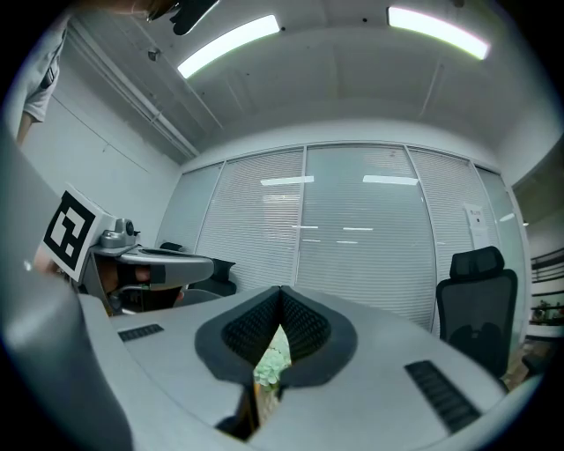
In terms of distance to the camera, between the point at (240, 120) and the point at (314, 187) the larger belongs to the point at (240, 120).
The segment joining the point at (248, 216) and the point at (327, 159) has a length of 3 feet.
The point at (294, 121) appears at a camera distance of 5 feet.
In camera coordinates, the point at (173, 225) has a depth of 5 feet.
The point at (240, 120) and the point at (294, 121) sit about 4 feet from each other.
